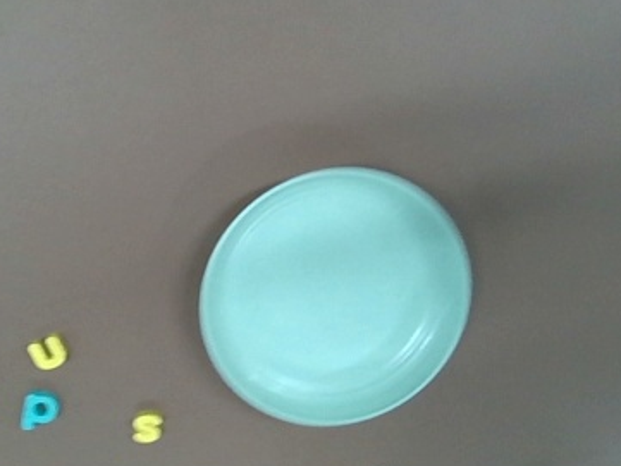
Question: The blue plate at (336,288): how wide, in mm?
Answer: Approximately 201 mm.

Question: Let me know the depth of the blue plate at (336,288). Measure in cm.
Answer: Approximately 50.3 cm.

